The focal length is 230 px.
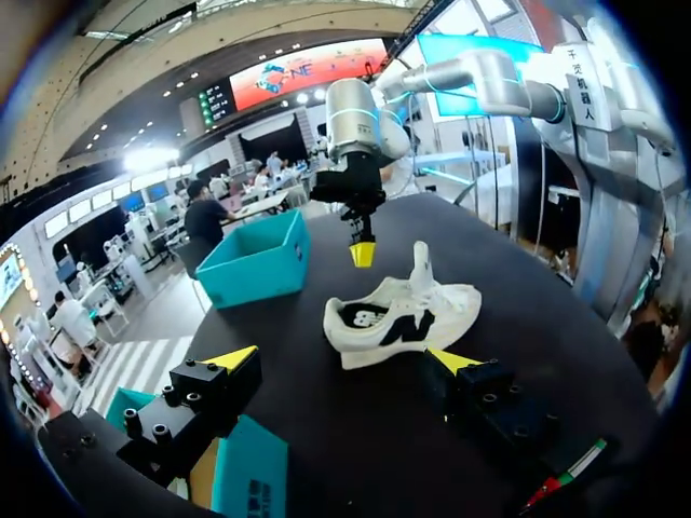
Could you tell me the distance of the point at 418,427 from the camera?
0.801 ft

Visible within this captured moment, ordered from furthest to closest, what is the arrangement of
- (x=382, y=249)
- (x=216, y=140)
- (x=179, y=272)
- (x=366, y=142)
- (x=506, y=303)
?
(x=216, y=140), (x=179, y=272), (x=382, y=249), (x=506, y=303), (x=366, y=142)

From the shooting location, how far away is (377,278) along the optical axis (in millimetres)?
576

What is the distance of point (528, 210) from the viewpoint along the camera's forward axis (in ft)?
5.395

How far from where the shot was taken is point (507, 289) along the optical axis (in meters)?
0.409

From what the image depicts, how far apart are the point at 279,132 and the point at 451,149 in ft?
16.329

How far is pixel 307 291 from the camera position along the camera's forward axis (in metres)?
0.604

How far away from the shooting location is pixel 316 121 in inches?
225.05

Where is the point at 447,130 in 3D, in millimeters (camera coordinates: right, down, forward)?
(2200, -2838, 3860)

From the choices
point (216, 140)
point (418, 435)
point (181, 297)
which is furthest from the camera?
point (216, 140)

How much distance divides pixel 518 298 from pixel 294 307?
0.528m

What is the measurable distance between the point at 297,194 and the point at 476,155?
2.170 meters

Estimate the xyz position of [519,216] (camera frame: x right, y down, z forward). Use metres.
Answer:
(1.703, -0.463, 1.687)

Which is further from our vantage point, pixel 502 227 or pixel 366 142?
pixel 502 227

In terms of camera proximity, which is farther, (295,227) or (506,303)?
(295,227)

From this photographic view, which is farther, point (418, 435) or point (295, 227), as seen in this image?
point (295, 227)

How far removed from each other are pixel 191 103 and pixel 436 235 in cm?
806.1

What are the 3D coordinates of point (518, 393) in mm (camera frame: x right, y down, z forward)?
(62, 45, 53)

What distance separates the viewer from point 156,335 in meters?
1.914

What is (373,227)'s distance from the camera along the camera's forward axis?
87.8 centimetres

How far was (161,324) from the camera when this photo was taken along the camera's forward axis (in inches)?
82.55

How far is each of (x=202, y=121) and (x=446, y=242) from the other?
7.762 m

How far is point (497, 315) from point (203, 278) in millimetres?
736
